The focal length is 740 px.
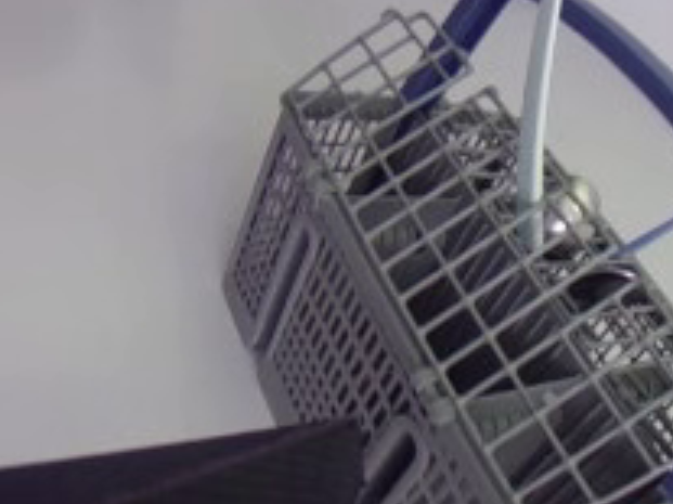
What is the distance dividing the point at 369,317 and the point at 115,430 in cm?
13.6

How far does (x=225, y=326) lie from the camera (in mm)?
376

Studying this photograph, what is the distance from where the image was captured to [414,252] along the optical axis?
0.273 meters

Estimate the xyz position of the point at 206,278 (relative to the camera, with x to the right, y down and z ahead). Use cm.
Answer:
(-7.1, 1.4, 39.6)

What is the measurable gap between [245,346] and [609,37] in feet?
0.742

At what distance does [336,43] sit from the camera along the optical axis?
25.41 inches

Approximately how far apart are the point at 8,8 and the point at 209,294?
11.64 inches

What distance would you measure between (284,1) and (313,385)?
18.19 inches

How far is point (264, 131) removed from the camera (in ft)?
1.673

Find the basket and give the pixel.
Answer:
(440, 317)

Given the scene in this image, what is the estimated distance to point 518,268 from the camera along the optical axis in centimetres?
26.0

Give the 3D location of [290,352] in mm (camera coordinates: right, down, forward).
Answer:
(-21, 43, 320)

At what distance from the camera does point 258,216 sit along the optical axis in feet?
1.144

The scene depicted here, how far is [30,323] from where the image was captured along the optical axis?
0.333 metres

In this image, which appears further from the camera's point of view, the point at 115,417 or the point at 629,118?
the point at 629,118

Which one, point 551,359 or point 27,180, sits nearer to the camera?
point 551,359

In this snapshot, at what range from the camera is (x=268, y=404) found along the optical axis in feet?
1.136

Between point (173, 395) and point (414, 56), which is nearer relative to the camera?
point (173, 395)
